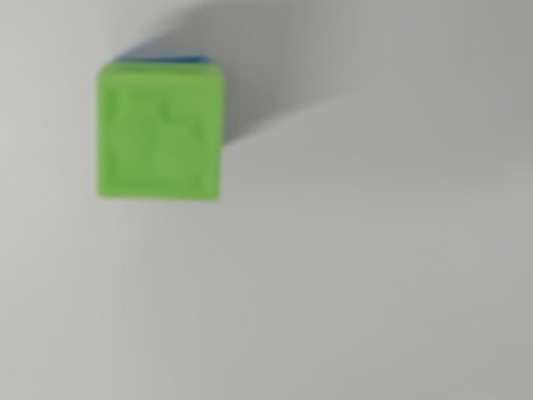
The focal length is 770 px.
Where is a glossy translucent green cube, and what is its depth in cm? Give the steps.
Position in the image: (160, 110)
Edges: (99, 128), (222, 131)
Size in the image = √((222 - 99)² + (131 - 128)²) = 123 px
Real size ≈ 5.3 cm
Distance = focal length × real size / size in the image = 770 × 5.3 / 123 = 33.2 cm
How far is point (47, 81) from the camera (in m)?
0.426
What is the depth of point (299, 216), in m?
0.447
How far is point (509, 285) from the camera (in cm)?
45.8
